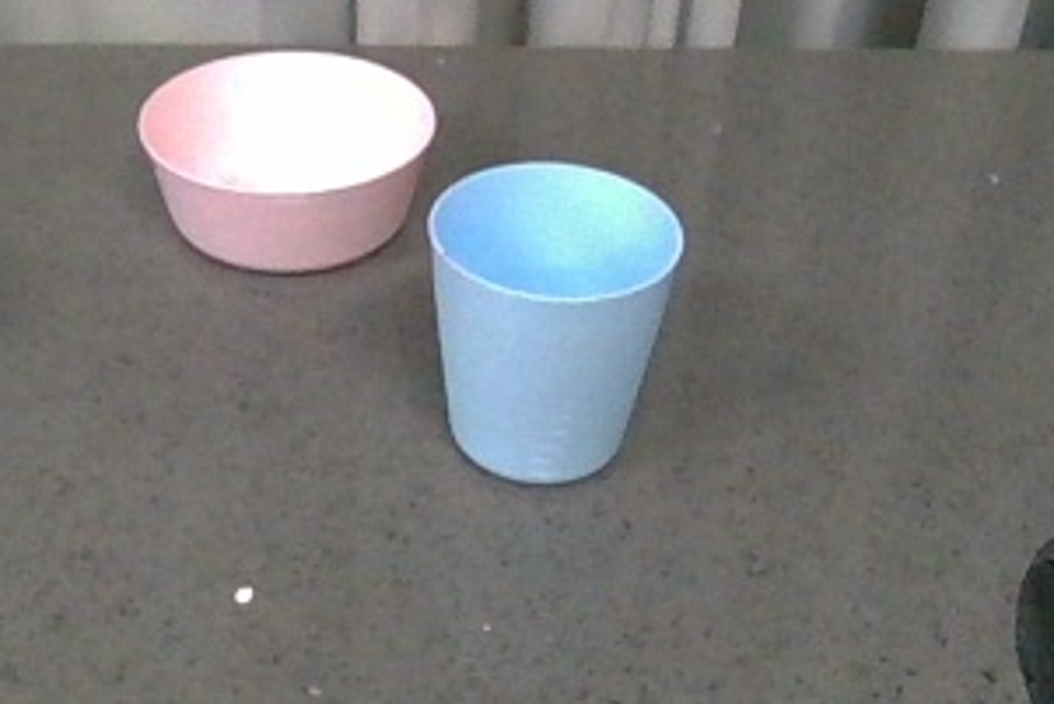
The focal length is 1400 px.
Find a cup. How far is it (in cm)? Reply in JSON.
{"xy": [551, 253], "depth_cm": 46.4}
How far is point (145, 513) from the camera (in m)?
0.437
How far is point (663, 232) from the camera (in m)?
0.428
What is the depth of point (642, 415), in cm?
47.6
